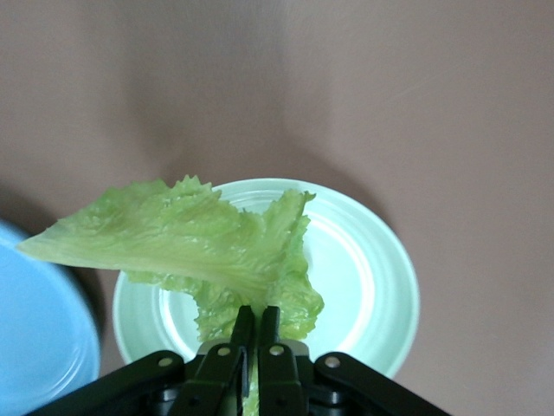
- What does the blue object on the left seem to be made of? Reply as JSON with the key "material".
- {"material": "plastic"}
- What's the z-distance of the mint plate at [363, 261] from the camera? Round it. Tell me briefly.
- About 9 inches.
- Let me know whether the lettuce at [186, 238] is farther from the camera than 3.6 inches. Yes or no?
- Yes
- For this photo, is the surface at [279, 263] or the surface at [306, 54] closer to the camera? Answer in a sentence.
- The surface at [279, 263] is closer.
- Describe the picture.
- A black gripper holds a green lettuce leaf over a pale mint plate on a brownish surface, with part of a blue plate at the left.
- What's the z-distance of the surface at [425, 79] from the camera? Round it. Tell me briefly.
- Looks like 8 inches.
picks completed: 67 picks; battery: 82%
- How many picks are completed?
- 67 picks are completed.
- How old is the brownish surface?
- I can't tell its age from a photo.
